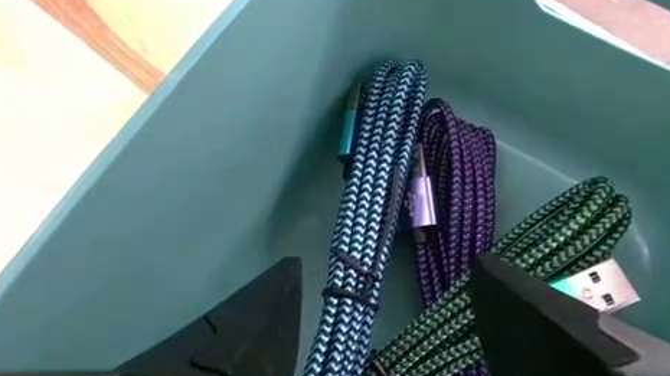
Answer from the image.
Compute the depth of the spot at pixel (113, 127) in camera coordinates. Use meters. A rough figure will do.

0.17

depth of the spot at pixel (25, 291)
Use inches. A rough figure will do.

3

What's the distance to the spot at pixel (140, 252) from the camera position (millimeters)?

101

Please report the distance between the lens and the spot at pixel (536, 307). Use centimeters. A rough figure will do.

7

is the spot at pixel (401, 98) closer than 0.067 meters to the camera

No

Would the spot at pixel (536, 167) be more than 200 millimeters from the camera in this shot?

No

